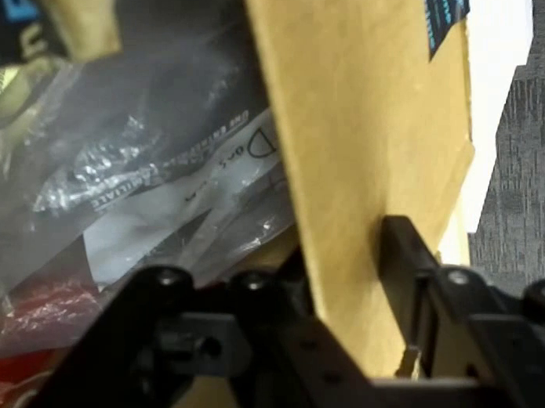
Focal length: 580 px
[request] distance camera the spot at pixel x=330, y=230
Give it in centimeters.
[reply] ~14.0 cm.
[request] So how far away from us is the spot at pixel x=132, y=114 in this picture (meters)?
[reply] ~0.203 m.
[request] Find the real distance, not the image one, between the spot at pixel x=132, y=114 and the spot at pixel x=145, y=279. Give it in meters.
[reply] ~0.097 m.
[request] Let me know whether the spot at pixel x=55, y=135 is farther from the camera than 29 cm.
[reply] Nope.
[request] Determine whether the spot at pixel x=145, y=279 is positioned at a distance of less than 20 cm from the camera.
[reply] Yep.
